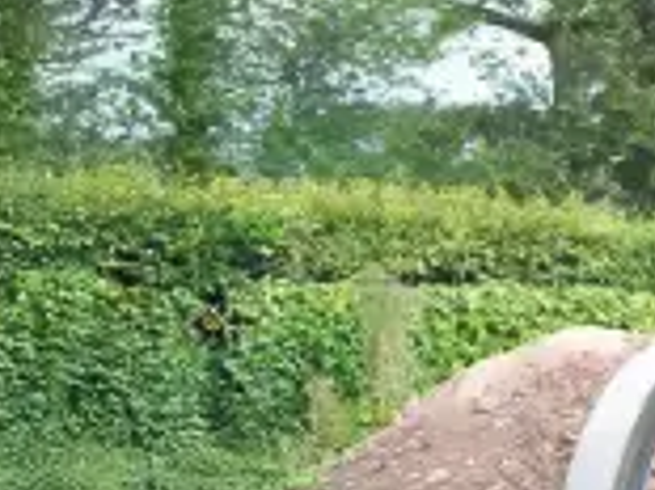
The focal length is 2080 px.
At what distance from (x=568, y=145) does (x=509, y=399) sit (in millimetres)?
11995

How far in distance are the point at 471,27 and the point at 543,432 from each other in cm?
1312

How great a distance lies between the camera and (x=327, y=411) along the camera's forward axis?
12442 millimetres

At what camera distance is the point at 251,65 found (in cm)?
2219

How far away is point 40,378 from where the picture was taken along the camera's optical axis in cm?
1175

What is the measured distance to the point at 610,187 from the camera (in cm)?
2334

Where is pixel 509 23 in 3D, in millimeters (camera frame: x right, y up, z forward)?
(2101, 2578, 24076)

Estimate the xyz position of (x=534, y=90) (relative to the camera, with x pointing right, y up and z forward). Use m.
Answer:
(2.41, 1.80, 24.19)

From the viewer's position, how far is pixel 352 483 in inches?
440

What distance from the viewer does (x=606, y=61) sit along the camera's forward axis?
22936mm

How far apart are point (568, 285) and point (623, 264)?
2.68 ft

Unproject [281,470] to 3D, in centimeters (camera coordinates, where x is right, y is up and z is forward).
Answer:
(-25, -125, 1166)

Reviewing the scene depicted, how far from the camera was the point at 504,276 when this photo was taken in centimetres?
1485

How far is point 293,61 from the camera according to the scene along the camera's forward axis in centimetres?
2224

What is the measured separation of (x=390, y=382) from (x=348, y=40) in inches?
381

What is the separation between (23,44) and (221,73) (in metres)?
2.09

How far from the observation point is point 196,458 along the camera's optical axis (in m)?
11.6

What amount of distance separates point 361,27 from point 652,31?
3513 millimetres
